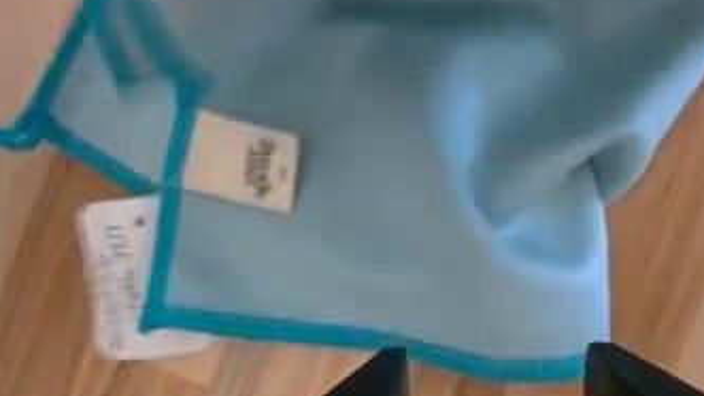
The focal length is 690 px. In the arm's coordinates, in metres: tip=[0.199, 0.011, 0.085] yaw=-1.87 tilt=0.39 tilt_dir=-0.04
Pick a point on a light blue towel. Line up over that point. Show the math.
Light blue towel: pixel (445, 103)
Where the gripper would land: (498, 333)
Gap right in the picture ≈ -0.015 m
Gap up in the picture ≈ 0.065 m
Picture right, in the arm's axes = (cos(yaw), sin(yaw)) = (cos(-1.87), sin(-1.87)) = (-0.295, -0.956)
Picture up, in the arm's axes = (-sin(yaw), cos(yaw)) = (0.956, -0.295)
Move = gap right * picture right + gap up * picture up = -0.015 * (-0.295, -0.956) + 0.065 * (0.956, -0.295) = (0.067, -0.005) m
Target = tip + move = (0.199, 0.011) + (0.067, -0.005) = (0.266, 0.006) m
Distance to move = sqrt(0.067^2 + (-0.005)^2) = 0.067 m
Lined up before the move (within 0.02 m)? 0.067 >= 0.02, so no
